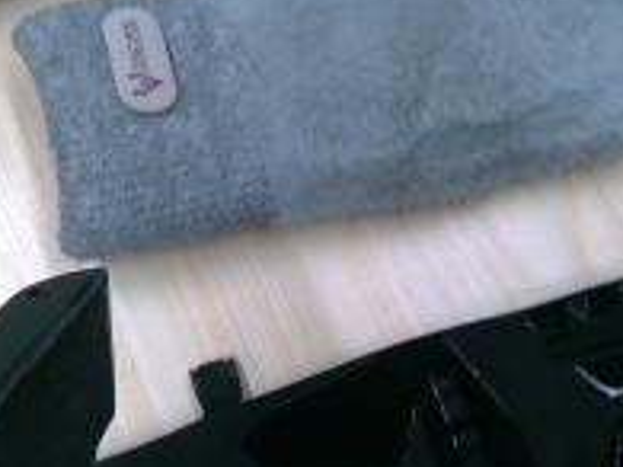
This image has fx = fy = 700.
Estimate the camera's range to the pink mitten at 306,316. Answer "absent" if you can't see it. absent
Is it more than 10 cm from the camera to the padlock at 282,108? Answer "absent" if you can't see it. absent
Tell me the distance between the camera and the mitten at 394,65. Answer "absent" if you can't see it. 19.6 cm.
